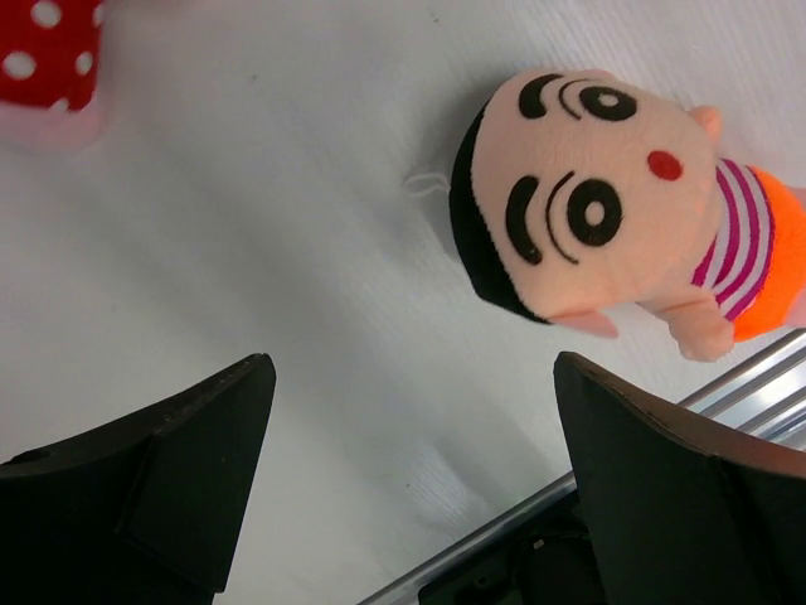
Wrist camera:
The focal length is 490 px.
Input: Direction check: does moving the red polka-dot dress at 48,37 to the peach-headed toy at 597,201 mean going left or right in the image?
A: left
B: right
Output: B: right
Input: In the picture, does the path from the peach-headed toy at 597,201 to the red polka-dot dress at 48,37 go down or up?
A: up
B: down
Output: A: up
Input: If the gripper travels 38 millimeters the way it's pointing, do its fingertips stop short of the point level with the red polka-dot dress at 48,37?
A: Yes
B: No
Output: A: Yes
